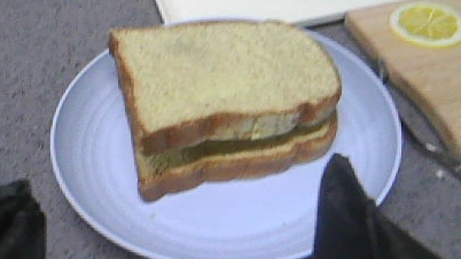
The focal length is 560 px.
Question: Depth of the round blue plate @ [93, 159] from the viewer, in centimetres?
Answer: Looks like 37.5 cm.

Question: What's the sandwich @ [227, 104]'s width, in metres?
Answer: The sandwich @ [227, 104]: about 0.140 m.

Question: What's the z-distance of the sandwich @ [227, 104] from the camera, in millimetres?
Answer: Approximately 333 mm.

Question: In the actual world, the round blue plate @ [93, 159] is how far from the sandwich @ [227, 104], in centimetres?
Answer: It's about 10.4 cm.

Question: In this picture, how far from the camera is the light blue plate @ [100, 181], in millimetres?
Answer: The camera is 362 mm from the light blue plate @ [100, 181].

